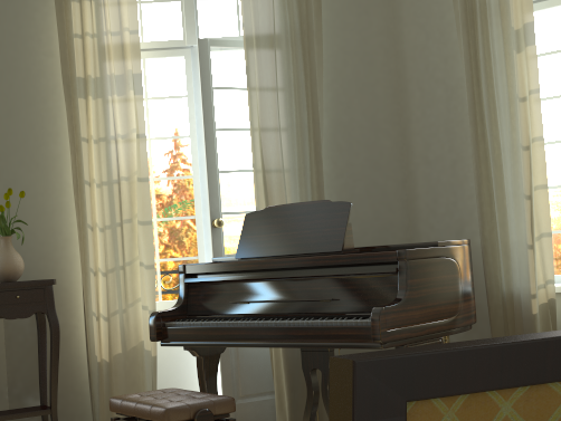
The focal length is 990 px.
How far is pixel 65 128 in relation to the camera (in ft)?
21.9

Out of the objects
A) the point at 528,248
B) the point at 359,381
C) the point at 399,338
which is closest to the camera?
the point at 359,381

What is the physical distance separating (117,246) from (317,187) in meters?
1.38

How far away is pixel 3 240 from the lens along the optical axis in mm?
6256

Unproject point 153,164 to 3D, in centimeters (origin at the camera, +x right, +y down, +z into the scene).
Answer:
(-91, -33, 704)

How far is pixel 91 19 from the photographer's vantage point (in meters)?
6.54

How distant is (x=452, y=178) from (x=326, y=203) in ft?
5.97

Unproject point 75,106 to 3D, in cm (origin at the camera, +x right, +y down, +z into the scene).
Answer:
(-137, -69, 657)

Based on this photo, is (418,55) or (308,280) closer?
(308,280)

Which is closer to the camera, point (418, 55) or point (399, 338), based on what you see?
point (399, 338)

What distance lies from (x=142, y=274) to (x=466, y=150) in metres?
2.29

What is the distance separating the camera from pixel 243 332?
16.2 feet

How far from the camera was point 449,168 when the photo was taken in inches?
262

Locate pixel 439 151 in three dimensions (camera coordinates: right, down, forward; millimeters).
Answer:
(1063, -396, 6698)

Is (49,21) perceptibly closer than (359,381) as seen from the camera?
No

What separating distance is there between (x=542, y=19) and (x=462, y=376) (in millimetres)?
6066

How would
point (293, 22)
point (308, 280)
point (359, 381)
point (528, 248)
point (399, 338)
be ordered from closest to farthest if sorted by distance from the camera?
point (359, 381) → point (399, 338) → point (308, 280) → point (528, 248) → point (293, 22)

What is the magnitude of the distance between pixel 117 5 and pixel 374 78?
182 cm

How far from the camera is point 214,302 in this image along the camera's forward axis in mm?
5356

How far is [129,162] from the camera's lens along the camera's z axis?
21.6ft

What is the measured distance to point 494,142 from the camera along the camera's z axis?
20.5 feet

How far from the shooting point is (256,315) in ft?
16.9

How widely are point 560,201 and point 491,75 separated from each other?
0.95 m
